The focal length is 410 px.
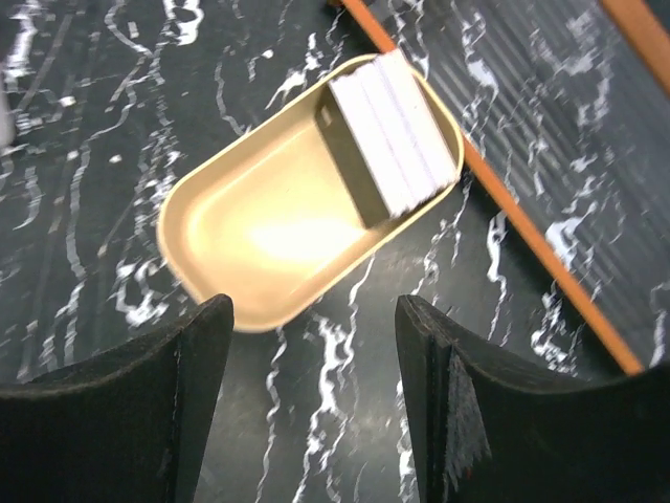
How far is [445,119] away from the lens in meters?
0.251

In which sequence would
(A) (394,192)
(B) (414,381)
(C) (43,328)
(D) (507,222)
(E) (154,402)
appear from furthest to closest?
1. (D) (507,222)
2. (C) (43,328)
3. (A) (394,192)
4. (B) (414,381)
5. (E) (154,402)

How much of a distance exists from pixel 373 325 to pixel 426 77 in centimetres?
18.5

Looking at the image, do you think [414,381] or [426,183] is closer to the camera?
[414,381]

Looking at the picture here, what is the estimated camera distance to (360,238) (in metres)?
0.284

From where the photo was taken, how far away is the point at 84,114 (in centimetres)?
26.9

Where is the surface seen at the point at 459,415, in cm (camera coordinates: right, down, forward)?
(2.4, 3.1, 7.9)

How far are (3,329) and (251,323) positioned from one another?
156 mm

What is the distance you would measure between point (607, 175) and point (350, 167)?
0.208m

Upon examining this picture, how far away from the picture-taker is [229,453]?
271mm

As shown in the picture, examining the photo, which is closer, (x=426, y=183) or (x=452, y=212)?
(x=426, y=183)

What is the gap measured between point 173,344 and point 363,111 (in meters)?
0.181

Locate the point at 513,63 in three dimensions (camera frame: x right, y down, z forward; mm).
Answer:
(135, -146, 311)

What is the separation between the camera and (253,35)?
0.939ft

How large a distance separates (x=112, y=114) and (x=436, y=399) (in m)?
0.278

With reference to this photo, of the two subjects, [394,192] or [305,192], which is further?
[305,192]

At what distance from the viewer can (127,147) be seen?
27.1 cm

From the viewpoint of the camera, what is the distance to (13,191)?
0.261 metres

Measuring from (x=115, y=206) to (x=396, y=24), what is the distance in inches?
9.28

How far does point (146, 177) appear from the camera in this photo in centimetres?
27.2

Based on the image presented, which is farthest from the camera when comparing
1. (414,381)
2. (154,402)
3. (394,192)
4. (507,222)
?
(507,222)

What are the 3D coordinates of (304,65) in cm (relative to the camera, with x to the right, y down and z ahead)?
(-2.2, -13.4, 29.0)

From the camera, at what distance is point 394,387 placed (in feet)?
0.943
